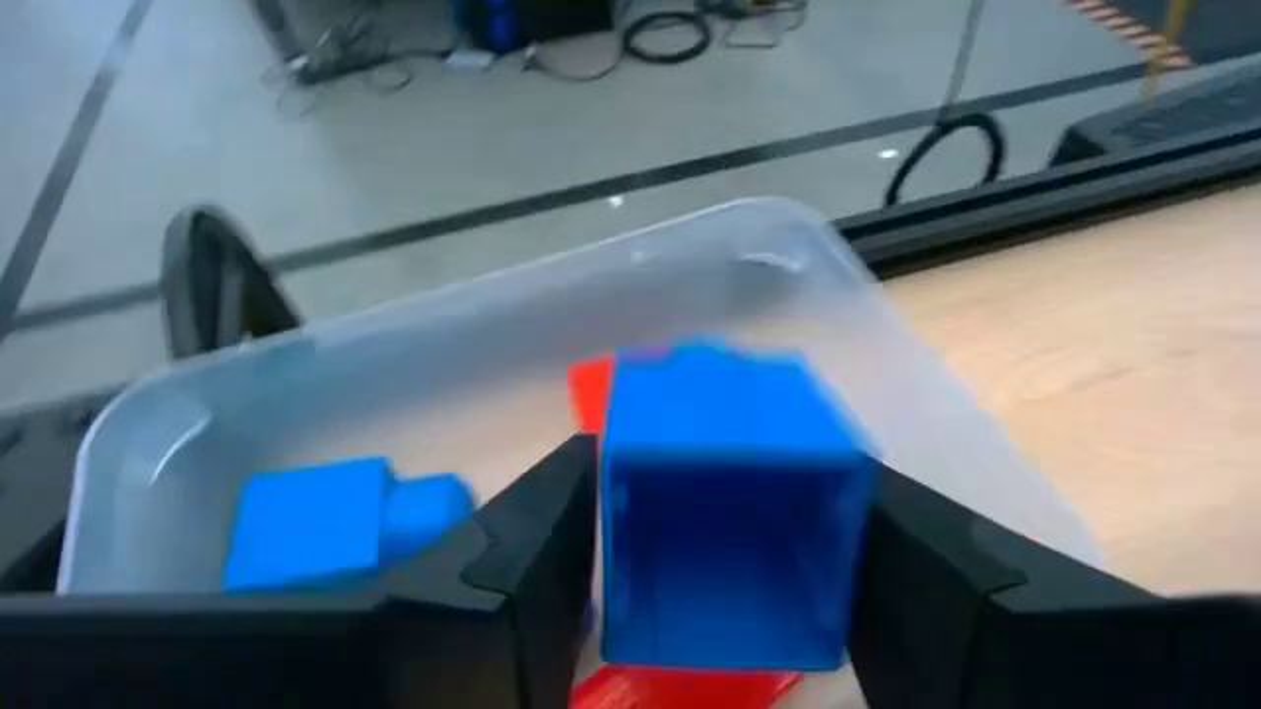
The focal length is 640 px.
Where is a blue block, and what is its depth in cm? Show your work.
Pixel: (430, 503)
Opposite edges: (382, 534), (464, 483)
Size in the image = √((464 − 382)² + (534 − 483)²) = 97 px
True size ≈ 2.2 cm
Distance from the camera = focal length × true size / size in the image = 640 × 2.2 / 97 = 14.5 cm
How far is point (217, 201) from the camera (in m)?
1.703
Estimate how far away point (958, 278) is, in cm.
24.7
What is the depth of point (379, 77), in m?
2.039
